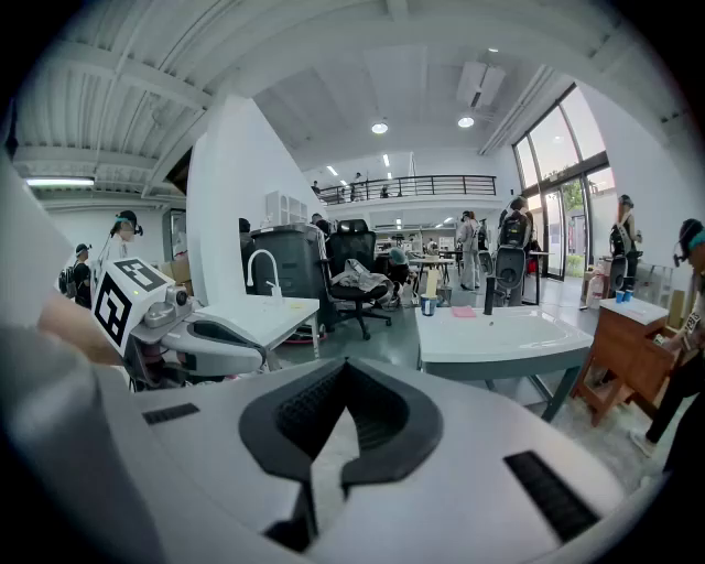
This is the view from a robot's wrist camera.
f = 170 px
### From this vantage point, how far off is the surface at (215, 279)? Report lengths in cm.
approx. 101.9 centimetres

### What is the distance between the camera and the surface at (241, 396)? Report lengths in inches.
approx. 2.2 inches

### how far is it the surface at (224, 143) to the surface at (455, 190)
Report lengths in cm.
approx. 658.9 centimetres

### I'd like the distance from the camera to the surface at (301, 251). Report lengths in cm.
approx. 133.0 centimetres

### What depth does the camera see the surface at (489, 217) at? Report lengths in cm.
approx. 516.9 centimetres

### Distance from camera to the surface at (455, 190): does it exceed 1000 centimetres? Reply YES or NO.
NO

